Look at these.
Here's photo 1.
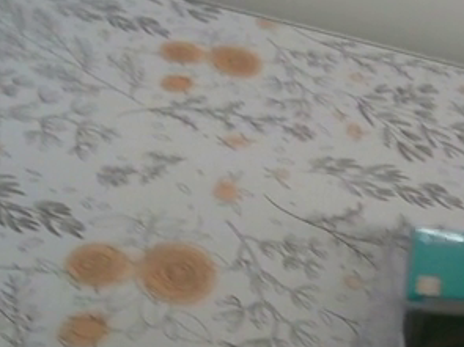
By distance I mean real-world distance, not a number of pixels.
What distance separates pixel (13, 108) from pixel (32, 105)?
0.4in

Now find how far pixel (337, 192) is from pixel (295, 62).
5.6in

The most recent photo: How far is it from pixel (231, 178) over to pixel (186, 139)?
1.7in

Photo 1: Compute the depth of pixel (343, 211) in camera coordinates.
15.0in

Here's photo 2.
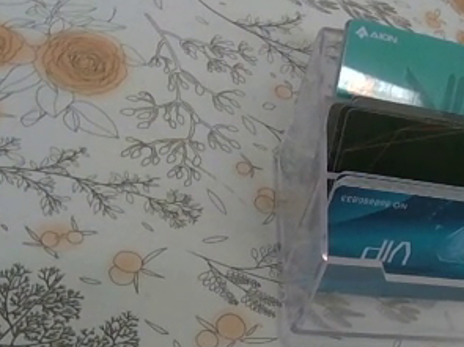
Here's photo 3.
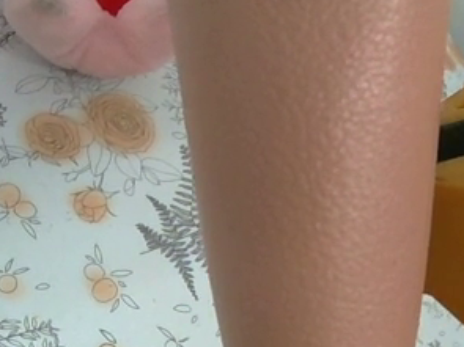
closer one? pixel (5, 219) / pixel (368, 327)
pixel (368, 327)

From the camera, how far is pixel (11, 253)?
11.1in

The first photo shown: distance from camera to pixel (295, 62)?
19.4in

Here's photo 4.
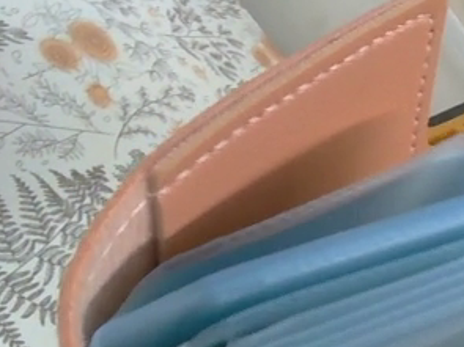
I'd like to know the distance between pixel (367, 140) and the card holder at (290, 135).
0.7in

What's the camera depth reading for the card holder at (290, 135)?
3.6in

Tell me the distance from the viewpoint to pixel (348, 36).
3.6in

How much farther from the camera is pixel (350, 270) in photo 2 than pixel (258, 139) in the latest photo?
5.5in

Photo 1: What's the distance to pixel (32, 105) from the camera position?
16.1in

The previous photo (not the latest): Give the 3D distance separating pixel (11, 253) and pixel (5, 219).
0.7in

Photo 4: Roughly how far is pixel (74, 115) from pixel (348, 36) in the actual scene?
14.5in

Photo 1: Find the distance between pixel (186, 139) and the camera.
16.1in

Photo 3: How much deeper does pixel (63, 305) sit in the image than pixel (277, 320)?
9.3in

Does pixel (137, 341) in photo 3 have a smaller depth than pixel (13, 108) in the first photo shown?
yep

